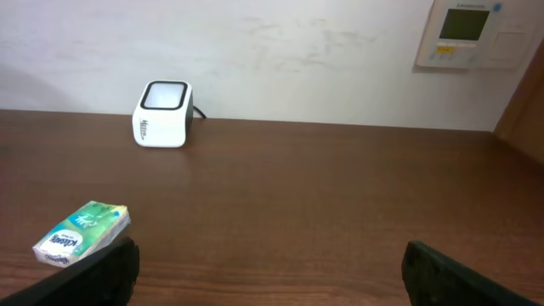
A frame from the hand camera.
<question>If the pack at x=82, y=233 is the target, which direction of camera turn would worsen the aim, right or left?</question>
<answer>right</answer>
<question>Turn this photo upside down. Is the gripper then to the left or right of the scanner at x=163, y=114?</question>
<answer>left</answer>
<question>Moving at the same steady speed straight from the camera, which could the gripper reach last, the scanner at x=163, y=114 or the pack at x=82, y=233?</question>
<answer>the scanner</answer>
